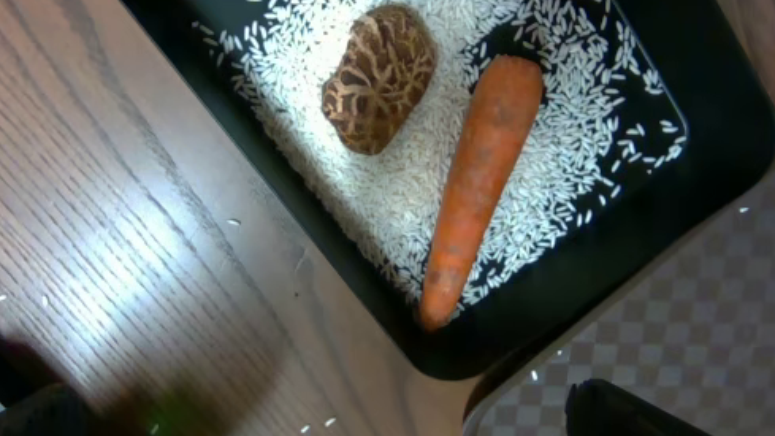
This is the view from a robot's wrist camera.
Q1. If a marble started at the carrot and rolled straight toward the left edge of the photo, would it cross the photo's centre line?
A1. Yes.

Q2. If the camera panned right, would the carrot's distance from the centre of the view grow?
A2. No.

